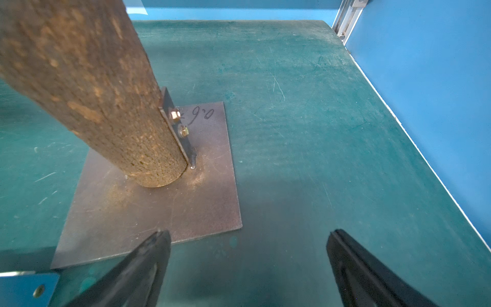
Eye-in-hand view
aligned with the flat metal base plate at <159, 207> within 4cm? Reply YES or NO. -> NO
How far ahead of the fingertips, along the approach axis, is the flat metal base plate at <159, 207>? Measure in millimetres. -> 58mm
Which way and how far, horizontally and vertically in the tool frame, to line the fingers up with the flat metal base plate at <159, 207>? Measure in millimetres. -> 81mm left and 30mm down
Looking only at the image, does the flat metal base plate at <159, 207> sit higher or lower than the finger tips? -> higher
